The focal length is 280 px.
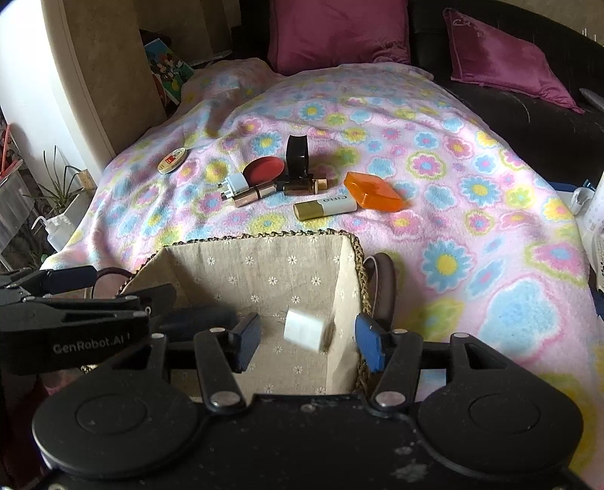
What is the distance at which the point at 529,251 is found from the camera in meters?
0.179

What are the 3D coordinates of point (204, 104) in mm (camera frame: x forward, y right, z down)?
(683, -292, -405)

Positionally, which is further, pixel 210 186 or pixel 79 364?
pixel 210 186

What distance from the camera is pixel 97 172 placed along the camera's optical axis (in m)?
0.574

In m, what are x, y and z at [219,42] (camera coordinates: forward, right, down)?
(1.168, -0.475, -1.105)

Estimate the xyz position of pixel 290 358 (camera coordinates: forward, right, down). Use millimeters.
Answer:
(266, -17, 110)

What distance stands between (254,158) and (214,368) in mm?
495

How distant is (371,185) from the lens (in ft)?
1.253

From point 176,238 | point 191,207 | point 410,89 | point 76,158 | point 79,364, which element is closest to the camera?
point 79,364

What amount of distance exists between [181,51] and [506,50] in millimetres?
1595

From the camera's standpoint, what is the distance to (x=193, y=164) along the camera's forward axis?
1.689 feet

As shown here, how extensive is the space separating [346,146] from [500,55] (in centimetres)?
108.8

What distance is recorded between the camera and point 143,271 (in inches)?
10.68

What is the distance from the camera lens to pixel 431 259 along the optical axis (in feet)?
0.966

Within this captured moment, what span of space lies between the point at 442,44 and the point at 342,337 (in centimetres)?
146.5

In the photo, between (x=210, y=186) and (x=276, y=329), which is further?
(x=210, y=186)

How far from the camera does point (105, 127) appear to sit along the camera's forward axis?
56.1 centimetres

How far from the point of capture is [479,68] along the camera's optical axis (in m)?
0.848

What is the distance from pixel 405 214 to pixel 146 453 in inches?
14.38

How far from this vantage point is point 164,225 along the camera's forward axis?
41.3cm

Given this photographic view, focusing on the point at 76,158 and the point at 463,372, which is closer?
the point at 463,372

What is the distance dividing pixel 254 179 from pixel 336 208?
0.177m

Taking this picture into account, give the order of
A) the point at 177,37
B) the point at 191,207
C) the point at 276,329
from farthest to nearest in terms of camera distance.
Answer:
the point at 177,37, the point at 191,207, the point at 276,329
